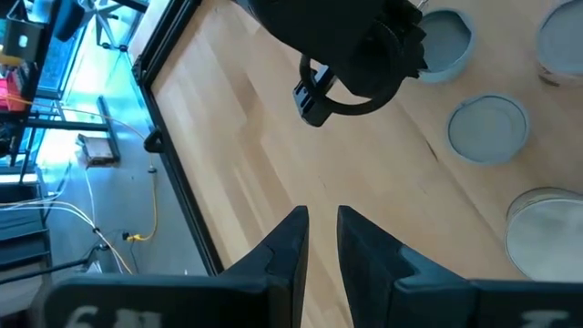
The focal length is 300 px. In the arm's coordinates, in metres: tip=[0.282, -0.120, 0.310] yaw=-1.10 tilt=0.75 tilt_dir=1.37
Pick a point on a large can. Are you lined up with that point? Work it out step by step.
Large can: pixel (545, 210)
Where the gripper would land if lowered straight down: (455, 199)
Gap right in the image ≈ 0.076 m
Gap up in the image ≈ -0.004 m
Image right, in the arm's axes = (cos(yaw), sin(yaw)) = (cos(-1.10), sin(-1.10)) = (0.454, -0.891)
Image up, in the arm's axes = (-sin(yaw), cos(yaw)) = (0.891, 0.454)
Move = gap right × image right + gap up × image up = 0.076 × (0.454, -0.891) + (-0.004) × (0.891, 0.454) = (0.031, -0.070) m
Goal = tip + move = (0.282, -0.120) + (0.031, -0.070) = (0.313, -0.190) m
Distance to move = √(0.031² + (-0.070)²) = 0.077 m
Lined up (within 0.02 m)? 0.077 ≥ 0.02, so no
